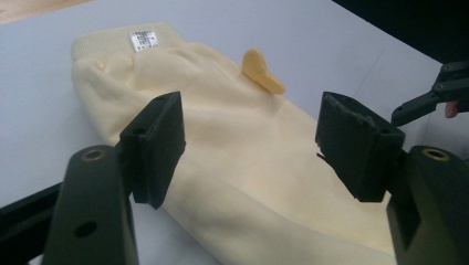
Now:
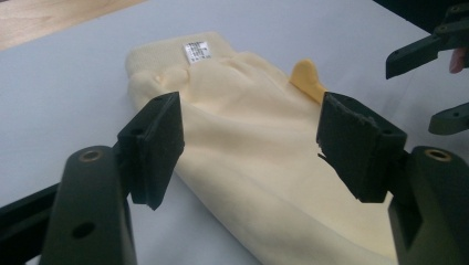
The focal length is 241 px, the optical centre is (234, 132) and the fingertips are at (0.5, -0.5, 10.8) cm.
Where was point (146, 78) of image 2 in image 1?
[87, 65]
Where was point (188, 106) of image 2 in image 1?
[134, 93]
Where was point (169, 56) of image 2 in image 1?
[115, 44]
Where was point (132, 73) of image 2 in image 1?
[75, 60]
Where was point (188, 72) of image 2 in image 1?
[133, 60]
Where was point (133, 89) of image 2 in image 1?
[75, 76]
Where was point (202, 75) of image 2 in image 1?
[148, 63]
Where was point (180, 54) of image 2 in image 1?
[126, 43]
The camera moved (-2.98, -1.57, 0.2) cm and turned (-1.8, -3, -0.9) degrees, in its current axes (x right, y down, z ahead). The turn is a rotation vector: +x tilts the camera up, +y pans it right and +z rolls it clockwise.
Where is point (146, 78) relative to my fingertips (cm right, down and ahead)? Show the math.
In image 1: (87, 65)
Lens distortion: small
Without the rotation = (87, 65) rotated by (1.8, 3, 0.9) degrees = (104, 57)
Shift in x = 104 - 146 = -42 px
Pixels from centre = 104 - 234 = -130 px
Depth = (focal length * move right - pixels from centre * move ahead) / shift = (241 * (-2.98) - (-130) * 0.2) / (-42) = (-718.18 - (-26)) / (-42) = -692.18 / (-42) = 16.5 cm
Right of the camera = (x - centre x) * depth / focal length = (146 - 234) * 16.5 / 241 = -6.0 cm
Down from the camera = (y - centre y) * depth / focal length = (78 - 132) * 16.5 / 241 = -3.7 cm
Offset = (right, down, depth) - fingertips = (-6.0, -3.7, 16.5) - (0.5, -0.5, 10.8) = (-6.5, -3.2, 5.7) cm
Would closing now pinch that exact spot? no
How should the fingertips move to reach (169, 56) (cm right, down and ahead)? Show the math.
In image 1: (115, 44)
Lens distortion: small
Without the rotation = (115, 44) rotated by (1.8, 3, 0.9) degrees = (130, 36)
Shift in x = 130 - 169 = -39 px
Pixels from centre = 130 - 234 = -104 px
Depth = (focal length * move right - pixels from centre * move ahead) / shift = (241 * (-2.98) - (-104) * 0.2) / (-39) = (-718.18 - (-20.8)) / (-39) = -697.38 / (-39) = 17.9 cm
Right of the camera = (x - centre x) * depth / focal length = (169 - 234) * 17.9 / 241 = -4.8 cm
Down from the camera = (y - centre y) * depth / focal length = (56 - 132) * 17.9 / 241 = -5.6 cm
Offset = (right, down, depth) - fingertips = (-4.8, -5.6, 17.9) - (0.5, -0.5, 10.8) = (-5.3, -5.1, 7.1) cm
Would closing now pinch that exact spot? no
